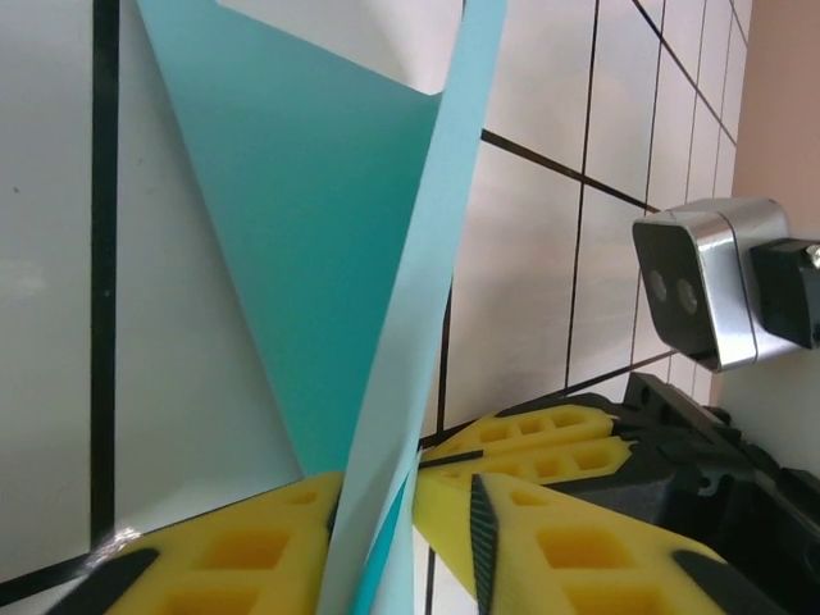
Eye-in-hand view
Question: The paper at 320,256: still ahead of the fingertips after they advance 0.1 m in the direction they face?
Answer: no

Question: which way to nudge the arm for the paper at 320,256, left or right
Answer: Left, I think.

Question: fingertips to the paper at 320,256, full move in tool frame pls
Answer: It's 0.022 m to the left, 0.030 m up and 0.045 m forward in the gripper's frame.

